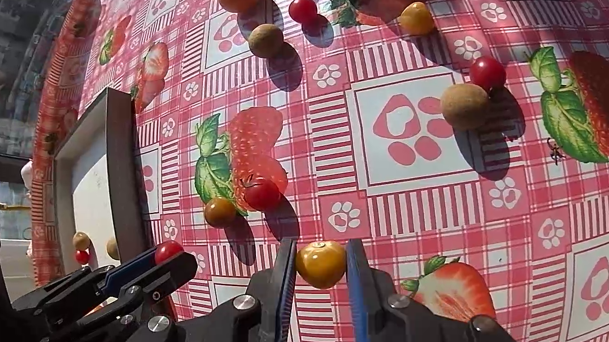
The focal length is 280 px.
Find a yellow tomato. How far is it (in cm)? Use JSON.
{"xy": [322, 261], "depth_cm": 10.9}
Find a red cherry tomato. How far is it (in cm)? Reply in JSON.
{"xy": [486, 71], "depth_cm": 13.0}
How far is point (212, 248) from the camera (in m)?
0.205
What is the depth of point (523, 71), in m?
0.137
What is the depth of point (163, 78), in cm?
25.1
